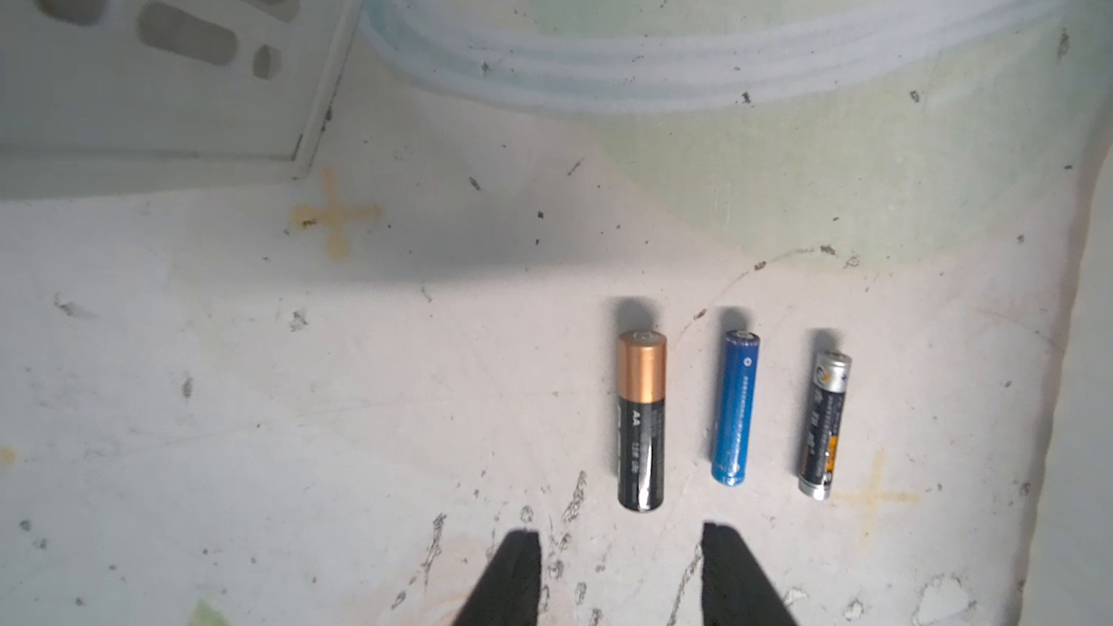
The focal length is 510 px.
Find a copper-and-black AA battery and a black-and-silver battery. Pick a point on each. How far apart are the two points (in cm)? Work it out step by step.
Copper-and-black AA battery: at (644, 345), depth ≈ 14.2 cm
Black-and-silver battery: at (830, 364), depth ≈ 15.2 cm
Difference across the image ≈ 5.6 cm
Depth difference = 15.2 − 14.2 = 1.0 cm
Total distance = √(difference across the image² + depth difference²) = √(5.6² + 1.0²) = 5.7 cm
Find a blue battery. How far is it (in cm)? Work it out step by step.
Position in the image: (739, 342)
Edge pixels: (728, 484), (742, 330)
Size in the image = √((742 − 728)² + (484 − 330)²) = 155 px
Actual size ≈ 4.5 cm
Distance from the camera = focal length × actual size / size in the image = 510 × 4.5 / 155 = 14.8 cm
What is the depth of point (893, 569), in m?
0.173
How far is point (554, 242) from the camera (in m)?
0.147
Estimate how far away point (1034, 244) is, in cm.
15.9
